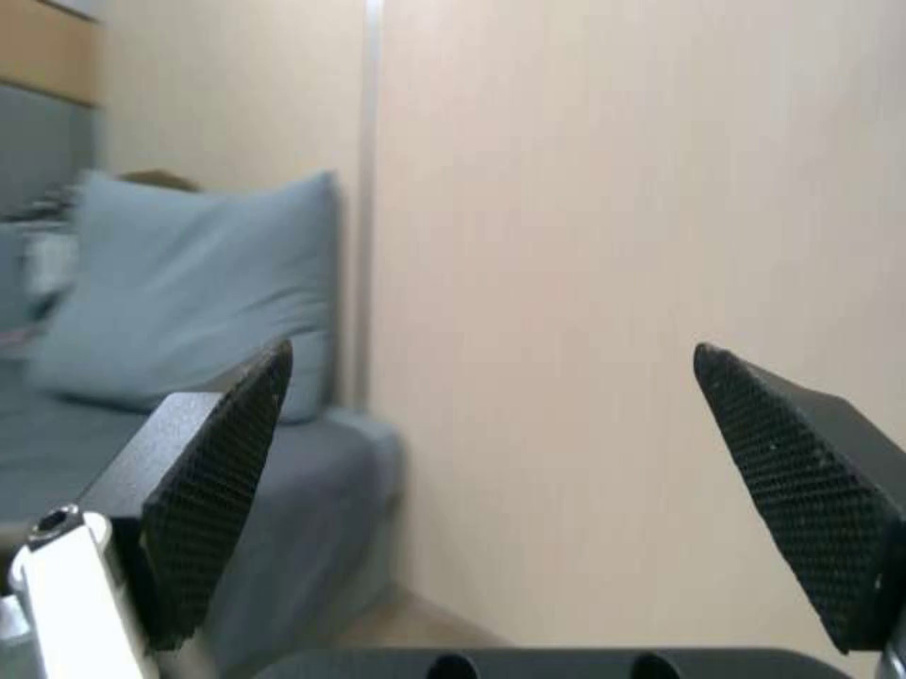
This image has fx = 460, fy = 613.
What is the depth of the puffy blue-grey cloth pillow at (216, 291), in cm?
102.8
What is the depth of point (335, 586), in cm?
82.0
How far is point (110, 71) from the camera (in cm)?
151.0
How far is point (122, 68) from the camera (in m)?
1.472
